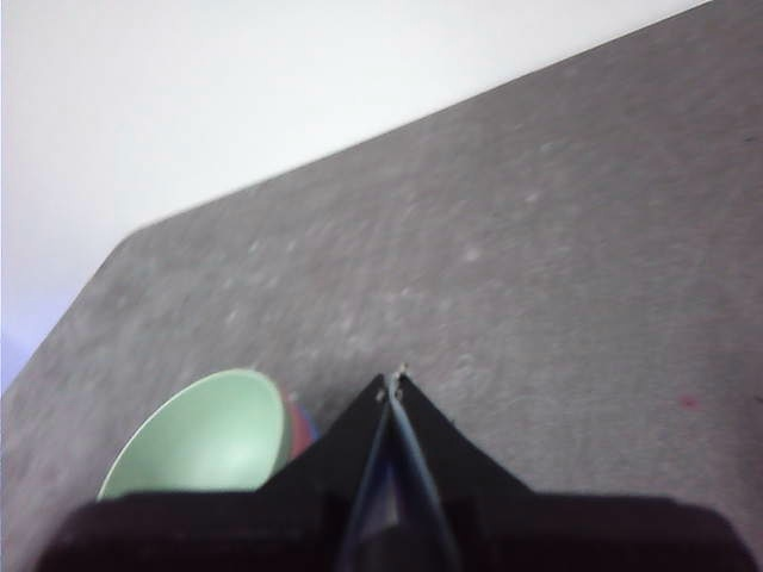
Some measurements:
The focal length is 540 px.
How does the arm need to move the fingertips, in the gripper frame, to reach the green bowl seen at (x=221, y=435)?
[1] right: 5.2 inches / up: 7.4 inches / forward: 9.5 inches [2] left: 5.2 inches / down: 7.4 inches / forward: 9.5 inches [3] left: 5.2 inches / up: 7.4 inches / forward: 9.5 inches [4] right: 5.2 inches / down: 7.4 inches / forward: 9.5 inches
Answer: 2
